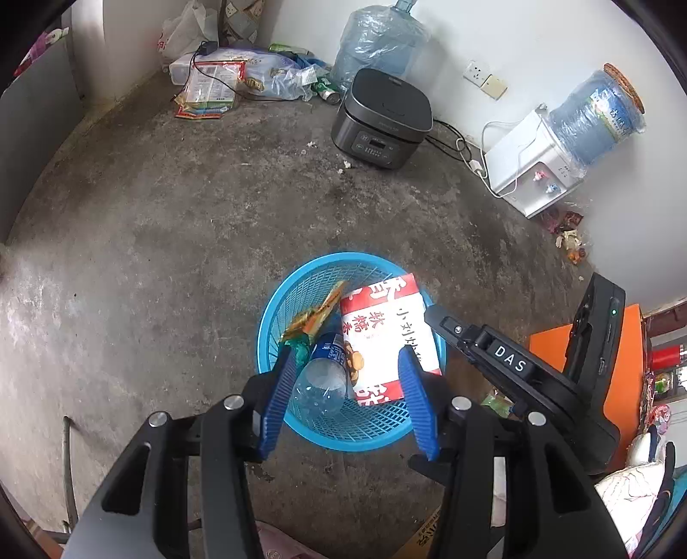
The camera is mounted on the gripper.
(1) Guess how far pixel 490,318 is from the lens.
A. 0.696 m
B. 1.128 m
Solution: A. 0.696 m
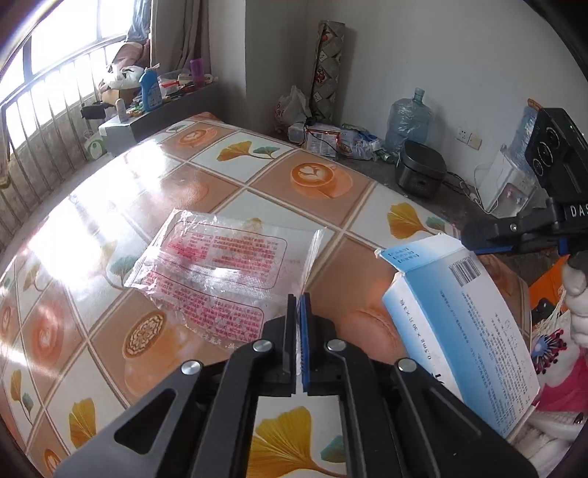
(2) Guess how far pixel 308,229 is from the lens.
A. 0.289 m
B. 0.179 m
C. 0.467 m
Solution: B. 0.179 m
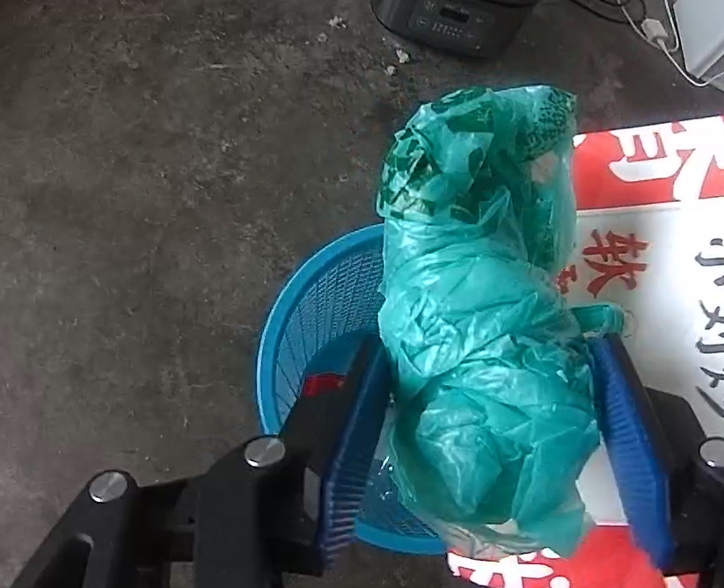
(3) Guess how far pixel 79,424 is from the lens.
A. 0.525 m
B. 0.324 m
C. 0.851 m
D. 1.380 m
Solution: A. 0.525 m
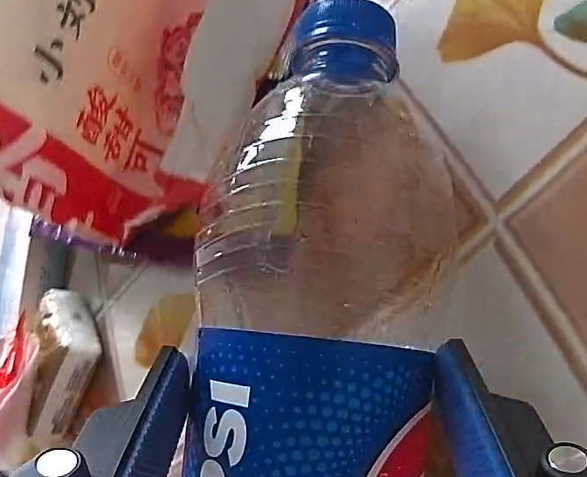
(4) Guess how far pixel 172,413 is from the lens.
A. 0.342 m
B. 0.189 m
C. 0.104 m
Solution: C. 0.104 m
